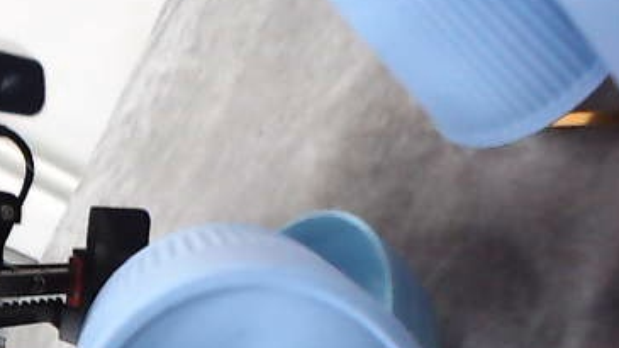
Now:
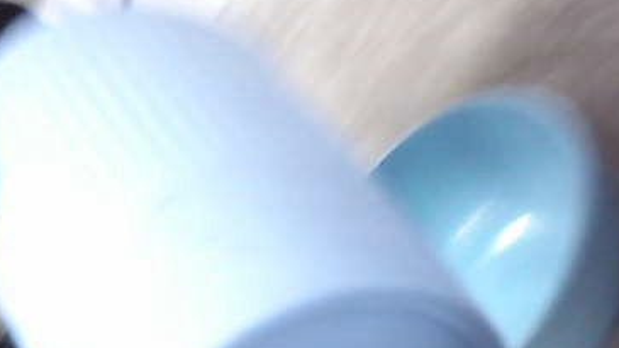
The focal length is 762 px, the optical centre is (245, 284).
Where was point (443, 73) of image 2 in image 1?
[292, 190]
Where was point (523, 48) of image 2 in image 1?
[352, 166]
